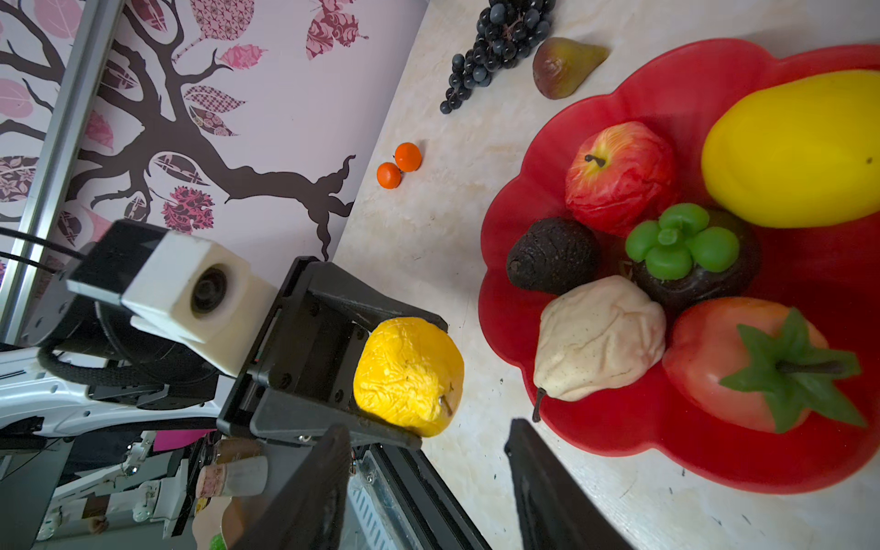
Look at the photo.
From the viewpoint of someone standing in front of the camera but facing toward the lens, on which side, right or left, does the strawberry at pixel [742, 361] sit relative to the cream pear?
left
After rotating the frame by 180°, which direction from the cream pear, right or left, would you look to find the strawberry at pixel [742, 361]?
left
